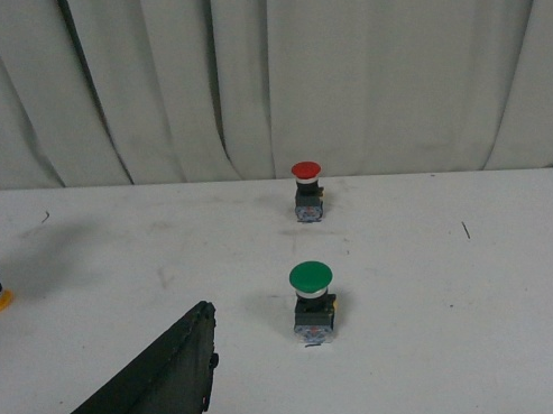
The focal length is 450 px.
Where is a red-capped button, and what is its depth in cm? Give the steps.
Position in the image: (304, 169)
Edge pixels: (292, 170), (320, 170)
Span in pixels = 320 - 292 = 28 px
Actual span ~ 3.6 cm
Distance from the camera = focal length * actual span / span in pixels = 450 * 3.6 / 28 = 57.9 cm
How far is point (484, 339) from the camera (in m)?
0.426
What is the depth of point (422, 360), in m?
0.405
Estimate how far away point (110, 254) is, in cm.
56.0
